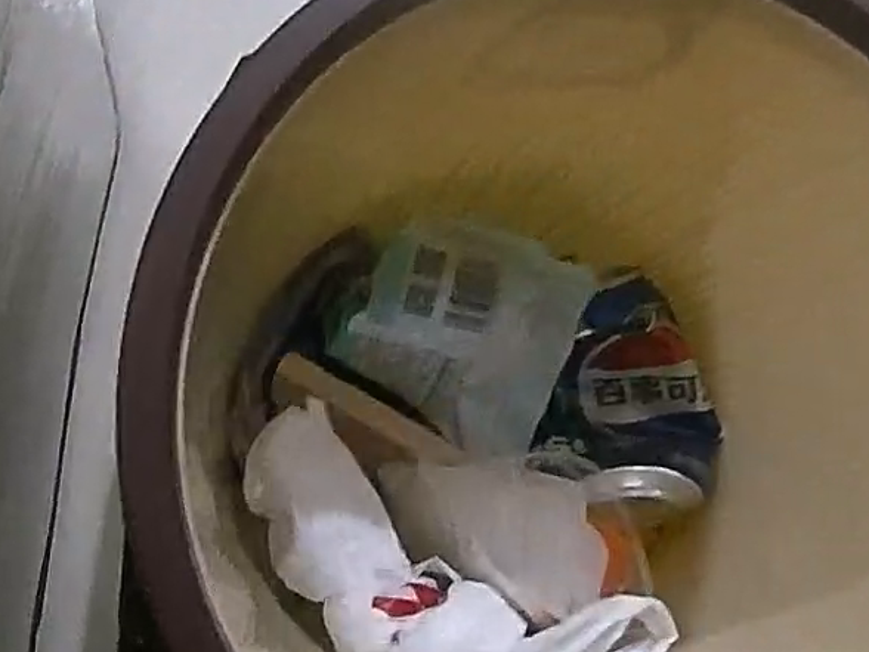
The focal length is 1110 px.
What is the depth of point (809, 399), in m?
0.383
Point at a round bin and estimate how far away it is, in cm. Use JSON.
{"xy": [676, 92], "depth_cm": 31.6}
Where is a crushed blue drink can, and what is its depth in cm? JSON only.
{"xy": [627, 419], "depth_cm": 44.2}
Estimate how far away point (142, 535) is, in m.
0.218
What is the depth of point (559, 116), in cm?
33.7
